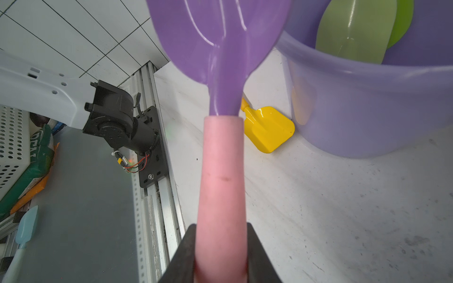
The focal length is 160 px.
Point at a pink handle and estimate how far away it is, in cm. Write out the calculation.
Pixel: (220, 241)
Endpoints: (199, 199), (245, 199)
Size in the image = 245 - 199 = 46 px
Physical size ≈ 1.8 cm
Distance = focal length · physical size / size in the image = 160 · 1.8 / 46 = 6.3 cm
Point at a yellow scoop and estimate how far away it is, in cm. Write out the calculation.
Pixel: (268, 128)
Endpoints: (250, 139), (273, 108)
Size in the image = √((273 - 250)² + (139 - 108)²) = 39 px
Physical size ≈ 6.9 cm
Distance = focal length · physical size / size in the image = 160 · 6.9 / 39 = 28.3 cm
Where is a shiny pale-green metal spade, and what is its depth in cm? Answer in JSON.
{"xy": [356, 25], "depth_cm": 18.3}
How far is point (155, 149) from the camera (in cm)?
36.6
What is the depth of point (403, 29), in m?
0.172
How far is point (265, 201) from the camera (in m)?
0.245
